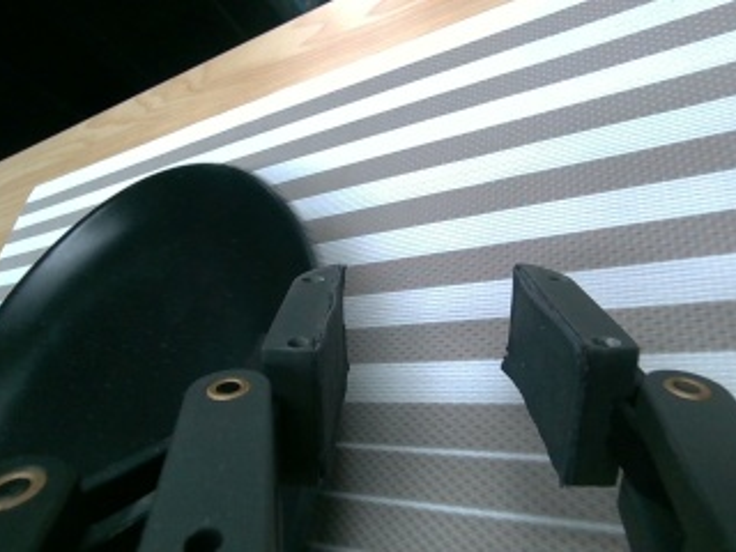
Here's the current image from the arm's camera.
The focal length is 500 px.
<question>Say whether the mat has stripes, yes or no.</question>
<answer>Yes, the mat has stripes.</answer>
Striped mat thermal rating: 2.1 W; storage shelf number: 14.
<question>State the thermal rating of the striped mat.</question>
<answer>The striped mat's thermal rating is 2.1 W.</answer>
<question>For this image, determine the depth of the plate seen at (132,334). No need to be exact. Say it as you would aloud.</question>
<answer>two hundred ten millimetres</answer>
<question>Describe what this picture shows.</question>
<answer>A robot gripper with two dark fingers is open above a grey and white striped mat on a wooden surface, with a dark round dish on the left.</answer>
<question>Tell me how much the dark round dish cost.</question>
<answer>Can't tell from the photo.</answer>
